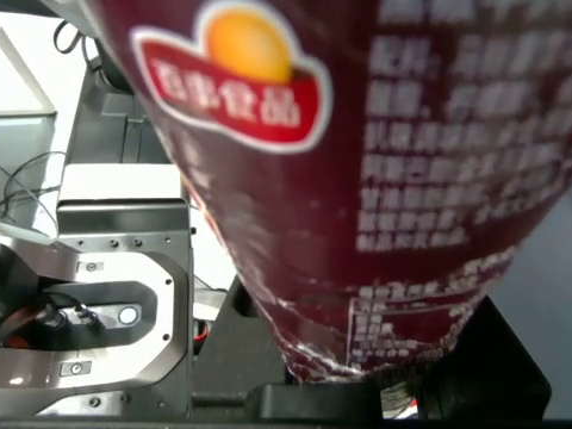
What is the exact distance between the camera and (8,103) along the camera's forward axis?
1.411 m

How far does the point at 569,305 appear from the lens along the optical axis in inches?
9.94

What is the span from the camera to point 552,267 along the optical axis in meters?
0.266

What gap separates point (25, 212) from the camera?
122.6 centimetres

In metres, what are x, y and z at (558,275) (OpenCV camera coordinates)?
(0.193, 0.044, 0.263)

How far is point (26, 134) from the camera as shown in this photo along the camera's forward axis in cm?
138.1

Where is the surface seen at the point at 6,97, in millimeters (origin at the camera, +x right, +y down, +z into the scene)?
(-957, -404, 1403)

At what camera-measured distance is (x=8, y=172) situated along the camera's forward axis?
1.299m

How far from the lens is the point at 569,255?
271 mm

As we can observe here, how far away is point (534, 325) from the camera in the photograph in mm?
244

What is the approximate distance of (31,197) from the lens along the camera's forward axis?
125.1 cm
